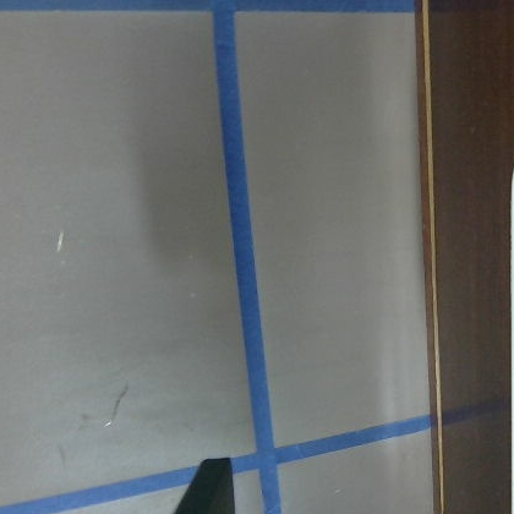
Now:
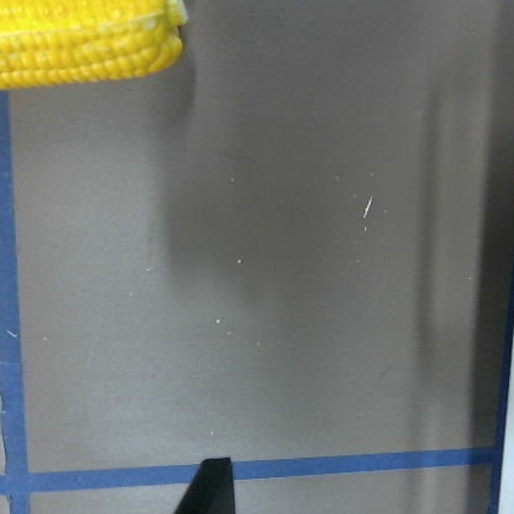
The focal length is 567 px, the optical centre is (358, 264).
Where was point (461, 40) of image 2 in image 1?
[127, 61]
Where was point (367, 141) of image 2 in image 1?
[43, 174]
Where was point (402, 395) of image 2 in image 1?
[144, 420]
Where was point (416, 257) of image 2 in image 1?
[127, 283]
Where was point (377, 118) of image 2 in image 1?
[49, 150]
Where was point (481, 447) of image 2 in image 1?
[244, 455]
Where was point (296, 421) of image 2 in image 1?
[31, 463]
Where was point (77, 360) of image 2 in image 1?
out of view
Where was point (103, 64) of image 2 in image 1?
out of view
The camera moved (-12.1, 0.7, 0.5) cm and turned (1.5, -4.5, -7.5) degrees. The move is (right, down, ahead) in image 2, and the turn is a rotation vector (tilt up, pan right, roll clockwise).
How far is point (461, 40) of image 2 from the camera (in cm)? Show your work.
Match in image 1: (127, 61)
Lens distortion: small
With the camera's turn undone = (127, 61) rotated by (-1.5, 4.5, 7.5) degrees = (205, 58)
Parallax in x = 205 − 461 = -256 px
Pixels from centre = 205 − 358 = -153 px
Depth = (focal length × move right − pixels from centre × move ahead) ÷ parallax = (567 × (-12.1) − (-153) × 0.5) ÷ (-256) = (-6860.7 − (-76.5)) ÷ (-256) = -6784.2 ÷ (-256) = 26.5 cm
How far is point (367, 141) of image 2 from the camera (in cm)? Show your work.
Match in image 1: (43, 174)
Lens distortion: small
With the camera's turn undone = (43, 174) rotated by (-1.5, 4.5, 7.5) degrees = (113, 157)
Parallax in x = 113 − 367 = -254 px
Pixels from centre = 113 − 358 = -245 px
Depth = (focal length × move right − pixels from centre × move ahead) ÷ parallax = (567 × (-12.1) − (-245) × 0.5) ÷ (-254) = (-6860.7 − (-122.5)) ÷ (-254) = -6738.2 ÷ (-254) = 26.5 cm
